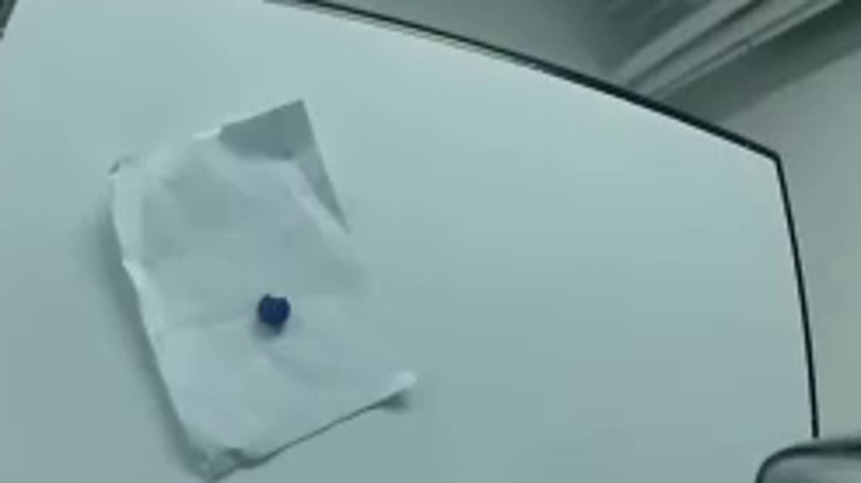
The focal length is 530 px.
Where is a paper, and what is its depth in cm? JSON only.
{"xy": [229, 218], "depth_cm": 46.0}
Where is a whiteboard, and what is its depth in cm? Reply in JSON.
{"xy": [586, 274], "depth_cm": 59.4}
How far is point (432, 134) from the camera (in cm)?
55.6
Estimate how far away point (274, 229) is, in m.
0.474
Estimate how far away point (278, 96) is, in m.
0.501
